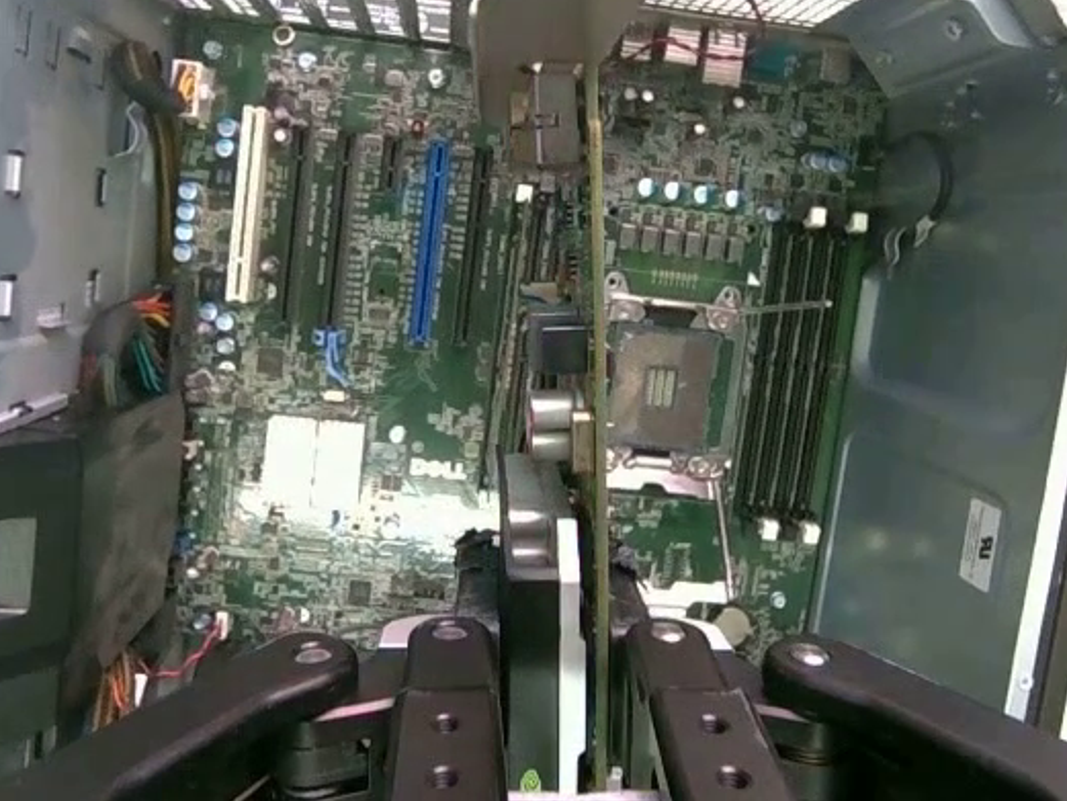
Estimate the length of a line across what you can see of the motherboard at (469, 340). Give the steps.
True span ≈ 30.9 cm
Edge pixels: (180, 329), (845, 356)
Span in pixels = √((845 − 180)² + (356 − 329)²) = 666 px
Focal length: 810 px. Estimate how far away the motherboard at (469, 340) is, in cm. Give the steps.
Depth = focal length × true span ÷ span in pixels = 810 × 30.9 ÷ 666 = 37.6 cm
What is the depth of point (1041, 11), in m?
0.235
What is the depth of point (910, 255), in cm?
34.9
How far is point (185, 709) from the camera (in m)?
0.087
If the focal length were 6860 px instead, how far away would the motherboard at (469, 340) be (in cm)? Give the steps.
Depth = focal length × true span ÷ span in pixels = 6860 × 30.9 ÷ 666 = 318.3 cm
